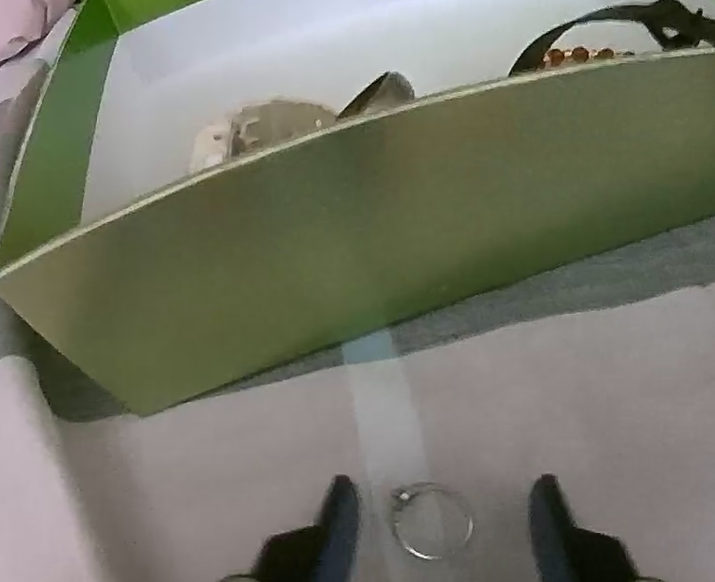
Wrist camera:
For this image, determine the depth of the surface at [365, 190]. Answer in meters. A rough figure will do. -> 0.11 m
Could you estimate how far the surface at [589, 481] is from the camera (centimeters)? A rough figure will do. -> 12 cm
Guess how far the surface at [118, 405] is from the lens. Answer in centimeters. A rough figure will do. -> 16 cm
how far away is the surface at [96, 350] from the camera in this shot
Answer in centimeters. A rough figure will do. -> 13 cm
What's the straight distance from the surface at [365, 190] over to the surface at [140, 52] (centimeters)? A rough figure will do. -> 21 cm
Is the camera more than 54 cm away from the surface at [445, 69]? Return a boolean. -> false
